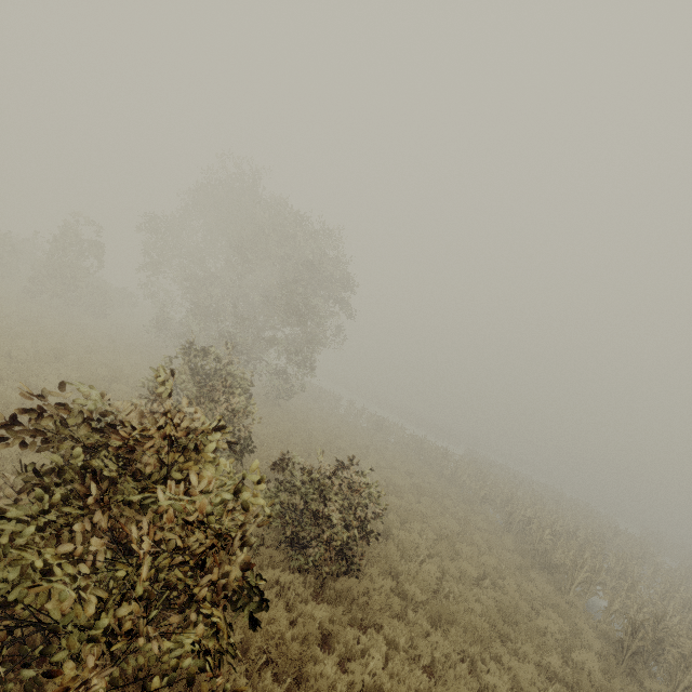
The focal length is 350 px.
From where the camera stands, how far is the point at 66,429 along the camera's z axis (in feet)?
11.7

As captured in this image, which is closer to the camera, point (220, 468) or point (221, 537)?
point (221, 537)

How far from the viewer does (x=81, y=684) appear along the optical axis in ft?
8.01

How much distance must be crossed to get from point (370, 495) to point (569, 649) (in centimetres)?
671

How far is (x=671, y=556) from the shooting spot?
109 feet

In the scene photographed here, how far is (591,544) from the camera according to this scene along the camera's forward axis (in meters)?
17.3

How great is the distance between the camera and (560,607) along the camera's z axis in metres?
11.0

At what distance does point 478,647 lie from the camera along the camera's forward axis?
741cm

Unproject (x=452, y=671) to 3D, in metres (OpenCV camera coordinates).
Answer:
(1.94, 5.95, 6.31)

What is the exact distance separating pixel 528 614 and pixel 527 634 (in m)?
1.51

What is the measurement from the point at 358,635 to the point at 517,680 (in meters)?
3.46

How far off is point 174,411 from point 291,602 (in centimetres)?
537

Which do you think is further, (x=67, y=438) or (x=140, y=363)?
(x=140, y=363)

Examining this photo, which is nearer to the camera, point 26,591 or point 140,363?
point 26,591

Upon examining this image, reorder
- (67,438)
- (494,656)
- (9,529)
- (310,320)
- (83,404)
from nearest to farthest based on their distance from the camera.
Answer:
(9,529)
(67,438)
(83,404)
(494,656)
(310,320)

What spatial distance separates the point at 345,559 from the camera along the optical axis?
795cm

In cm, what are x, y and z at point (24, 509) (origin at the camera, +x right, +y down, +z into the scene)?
(-284, 145, 306)

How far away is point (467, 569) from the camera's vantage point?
1071cm

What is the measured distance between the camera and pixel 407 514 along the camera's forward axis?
42.0ft

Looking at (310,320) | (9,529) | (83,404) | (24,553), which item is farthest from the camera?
(310,320)

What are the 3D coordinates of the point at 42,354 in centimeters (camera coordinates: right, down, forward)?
(-1114, 30, 1271)

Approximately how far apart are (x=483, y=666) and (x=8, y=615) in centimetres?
828
